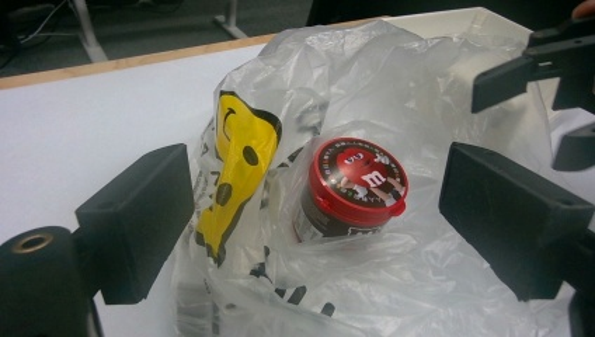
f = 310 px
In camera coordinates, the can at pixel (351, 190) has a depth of 19.0 centimeters.
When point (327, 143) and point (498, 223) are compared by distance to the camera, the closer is point (498, 223).
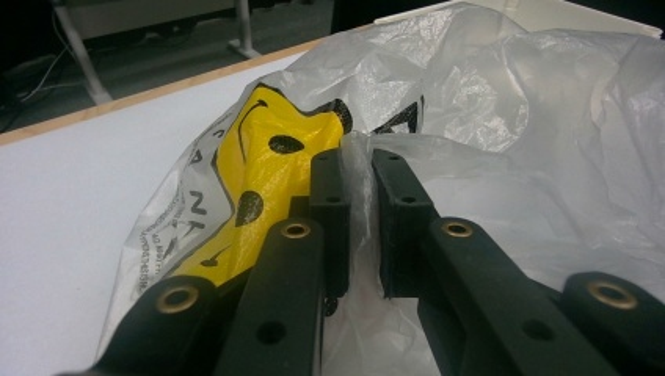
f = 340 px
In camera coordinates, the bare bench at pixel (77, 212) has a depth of 25.4 centimeters.
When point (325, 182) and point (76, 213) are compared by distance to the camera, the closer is point (325, 182).
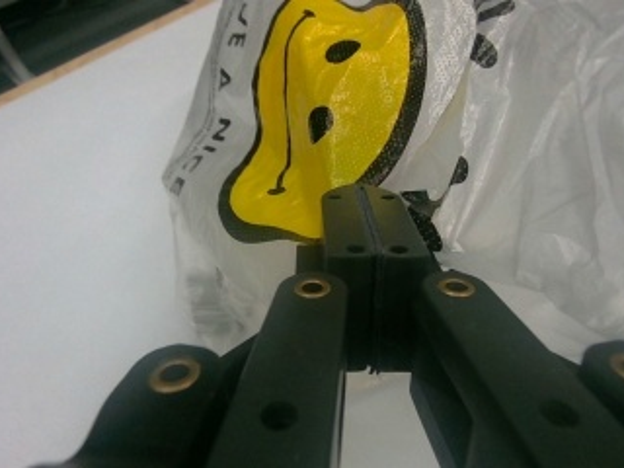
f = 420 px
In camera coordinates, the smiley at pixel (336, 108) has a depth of 14.8 centimeters.
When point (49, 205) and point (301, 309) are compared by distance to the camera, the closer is point (301, 309).
